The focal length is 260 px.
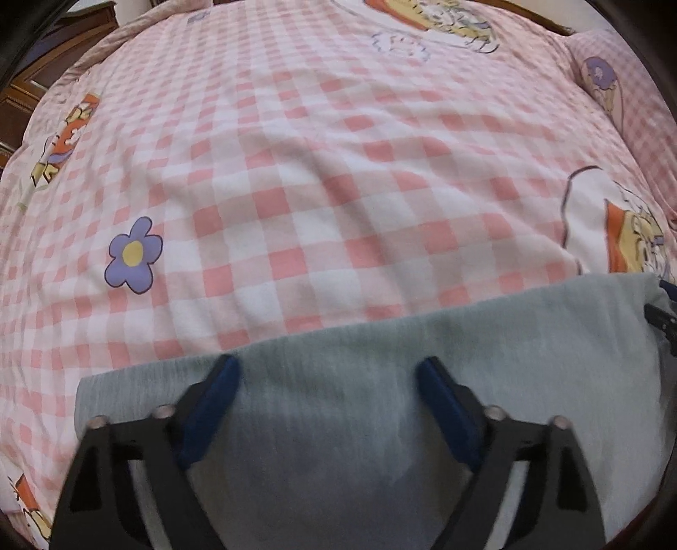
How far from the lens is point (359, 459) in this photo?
0.246 feet

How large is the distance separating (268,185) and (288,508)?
14.1 cm

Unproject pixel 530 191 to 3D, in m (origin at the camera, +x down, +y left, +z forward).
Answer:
(-0.060, -0.125, 0.115)

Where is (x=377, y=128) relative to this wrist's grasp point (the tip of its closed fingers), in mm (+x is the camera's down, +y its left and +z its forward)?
(-132, -30, 2)

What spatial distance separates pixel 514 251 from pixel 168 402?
0.169 meters

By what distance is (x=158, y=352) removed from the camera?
0.093 metres

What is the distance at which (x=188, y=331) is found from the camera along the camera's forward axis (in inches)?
3.81

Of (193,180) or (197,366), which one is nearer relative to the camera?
(197,366)

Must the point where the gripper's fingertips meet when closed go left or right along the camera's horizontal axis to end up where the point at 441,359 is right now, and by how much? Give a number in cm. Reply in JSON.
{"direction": "right", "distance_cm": 4.3}

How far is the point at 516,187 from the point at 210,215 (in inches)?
6.82

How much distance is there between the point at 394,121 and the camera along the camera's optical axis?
5.36 inches

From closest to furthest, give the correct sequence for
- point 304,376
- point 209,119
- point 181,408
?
point 181,408 → point 304,376 → point 209,119

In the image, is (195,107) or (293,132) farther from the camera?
(195,107)

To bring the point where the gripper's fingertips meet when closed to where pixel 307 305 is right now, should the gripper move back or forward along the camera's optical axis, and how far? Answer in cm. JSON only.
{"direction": "back", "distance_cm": 3.1}

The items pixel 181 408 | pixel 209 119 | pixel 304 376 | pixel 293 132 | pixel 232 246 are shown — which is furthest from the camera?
pixel 209 119

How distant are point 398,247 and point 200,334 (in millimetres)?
91

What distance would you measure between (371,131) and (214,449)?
176 millimetres

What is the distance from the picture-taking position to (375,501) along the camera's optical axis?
0.226ft

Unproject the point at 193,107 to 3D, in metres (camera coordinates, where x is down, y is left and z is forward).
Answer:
(-0.162, 0.120, 0.166)

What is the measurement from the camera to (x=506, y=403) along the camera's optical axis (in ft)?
0.254

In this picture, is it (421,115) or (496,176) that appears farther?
(421,115)

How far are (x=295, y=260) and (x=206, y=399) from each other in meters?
0.064

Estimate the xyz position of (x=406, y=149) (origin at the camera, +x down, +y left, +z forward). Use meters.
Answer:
(-0.077, -0.044, 0.124)

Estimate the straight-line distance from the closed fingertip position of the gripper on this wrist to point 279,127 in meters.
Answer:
0.136

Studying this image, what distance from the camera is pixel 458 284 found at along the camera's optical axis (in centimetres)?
10.1

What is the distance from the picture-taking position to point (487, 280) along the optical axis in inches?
3.95

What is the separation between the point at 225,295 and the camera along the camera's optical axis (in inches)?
4.03
